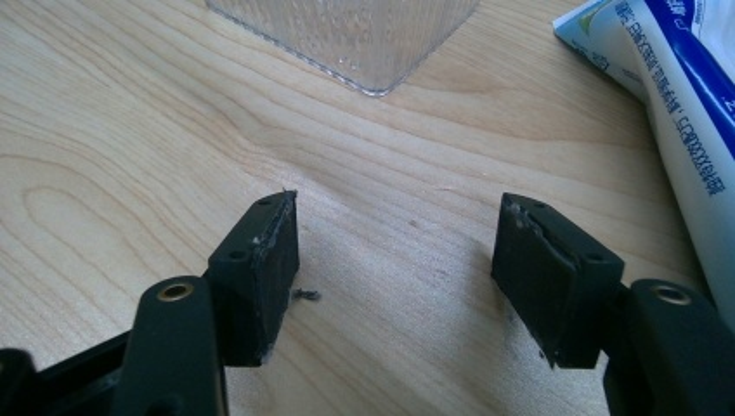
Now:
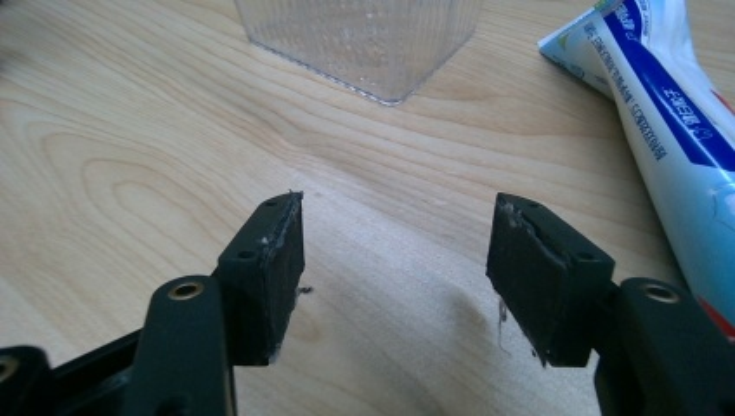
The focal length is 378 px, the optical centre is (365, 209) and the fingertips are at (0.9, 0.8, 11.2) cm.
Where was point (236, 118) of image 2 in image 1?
[185, 107]
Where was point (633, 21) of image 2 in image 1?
[684, 4]
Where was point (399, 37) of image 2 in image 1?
[387, 8]
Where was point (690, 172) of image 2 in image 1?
out of view
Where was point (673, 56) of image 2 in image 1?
[727, 51]
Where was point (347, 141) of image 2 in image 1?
[320, 141]
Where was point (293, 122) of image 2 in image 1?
[255, 114]
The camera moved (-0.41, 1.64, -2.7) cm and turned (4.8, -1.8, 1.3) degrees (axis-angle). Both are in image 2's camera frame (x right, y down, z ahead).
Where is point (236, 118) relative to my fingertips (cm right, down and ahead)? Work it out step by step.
Match in image 1: (185, 107)
Lens distortion: small
With the camera's turn undone = (185, 107) rotated by (-4.8, 1.8, -1.3) degrees = (201, 145)
Parallax in x = 201 - 236 = -35 px
Pixels from centre = 201 - 365 = -164 px
Depth = (focal length * move right - pixels from centre * move ahead) / parallax = (378 * (-0.41) - (-164) * (-2.7)) / (-35) = (-154.98 - 442.8) / (-35) = -597.78 / (-35) = 17.1 cm
Right of the camera = (x - centre x) * depth / focal length = (236 - 365) * 17.1 / 378 = -5.8 cm
Down from the camera = (y - centre y) * depth / focal length = (118 - 209) * 17.1 / 378 = -4.1 cm
From the fingertips = (right, down, depth) - fingertips = (-5.8, -4.1, 17.1) - (0.9, 0.8, 11.2) = (-6.7, -4.9, 5.9) cm
Between the fingers? no
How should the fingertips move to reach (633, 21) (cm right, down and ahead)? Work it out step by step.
Match in image 1: (684, 4)
Lens distortion: small
With the camera's turn undone = (684, 4) rotated by (-4.8, 1.8, -1.3) degrees = (686, 31)
Parallax in x = 686 - 633 = 53 px
Pixels from centre = 686 - 365 = 321 px
Depth = (focal length * move right - pixels from centre * move ahead) / parallax = (378 * (-0.41) - 321 * (-2.7)) / 53 = (-154.98 - (-866.7)) / 53 = 711.72 / 53 = 13.4 cm
Right of the camera = (x - centre x) * depth / focal length = (633 - 365) * 13.4 / 378 = 9.5 cm
Down from the camera = (y - centre y) * depth / focal length = (21 - 209) * 13.4 / 378 = -6.7 cm
From the fingertips = (right, down, depth) - fingertips = (9.5, -6.7, 13.4) - (0.9, 0.8, 11.2) = (8.6, -7.5, 2.2) cm
Between the fingers? no
